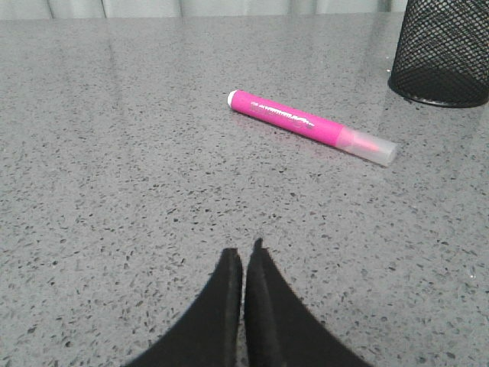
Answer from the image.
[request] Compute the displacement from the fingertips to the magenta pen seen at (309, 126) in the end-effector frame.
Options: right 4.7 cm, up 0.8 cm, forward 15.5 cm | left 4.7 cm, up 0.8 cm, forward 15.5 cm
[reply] right 4.7 cm, up 0.8 cm, forward 15.5 cm
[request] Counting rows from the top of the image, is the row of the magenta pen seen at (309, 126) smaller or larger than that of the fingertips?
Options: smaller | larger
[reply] smaller
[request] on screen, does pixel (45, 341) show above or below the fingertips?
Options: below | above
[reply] below
